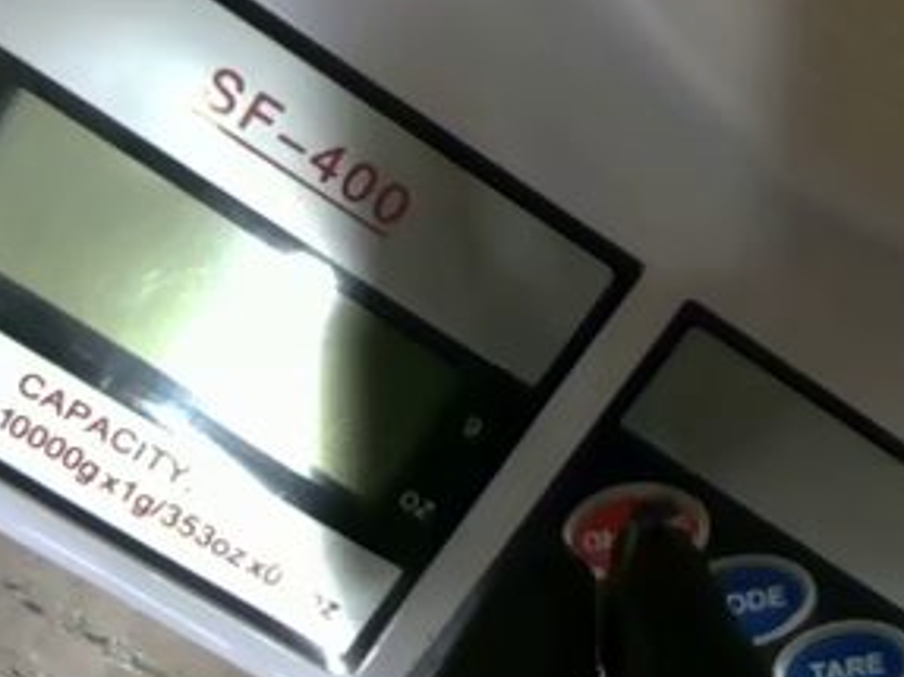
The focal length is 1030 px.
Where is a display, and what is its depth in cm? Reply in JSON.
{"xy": [222, 303], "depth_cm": 10.1}
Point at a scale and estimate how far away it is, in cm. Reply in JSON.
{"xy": [275, 266], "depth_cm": 10.1}
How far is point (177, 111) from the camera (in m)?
0.098
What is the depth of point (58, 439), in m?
0.103
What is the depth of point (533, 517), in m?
0.108
